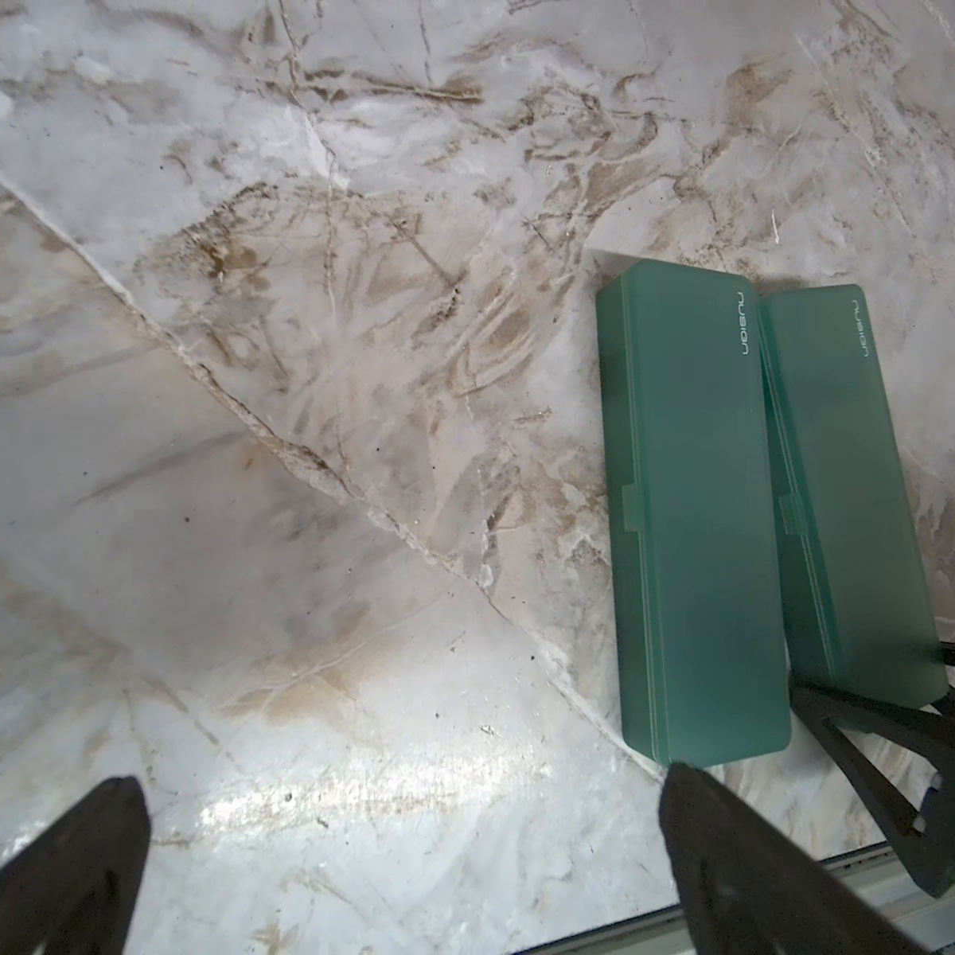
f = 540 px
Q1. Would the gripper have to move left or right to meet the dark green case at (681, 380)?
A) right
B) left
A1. A) right

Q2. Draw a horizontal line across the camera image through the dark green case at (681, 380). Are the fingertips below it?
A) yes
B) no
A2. A) yes

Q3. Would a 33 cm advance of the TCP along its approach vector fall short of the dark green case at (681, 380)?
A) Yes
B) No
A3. B) No

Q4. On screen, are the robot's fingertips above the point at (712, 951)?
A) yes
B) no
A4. A) yes

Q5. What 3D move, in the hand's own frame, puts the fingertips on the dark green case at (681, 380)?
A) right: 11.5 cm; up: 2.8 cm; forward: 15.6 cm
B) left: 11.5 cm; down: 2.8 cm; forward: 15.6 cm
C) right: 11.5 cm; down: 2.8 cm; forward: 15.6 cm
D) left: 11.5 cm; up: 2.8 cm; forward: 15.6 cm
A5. A) right: 11.5 cm; up: 2.8 cm; forward: 15.6 cm

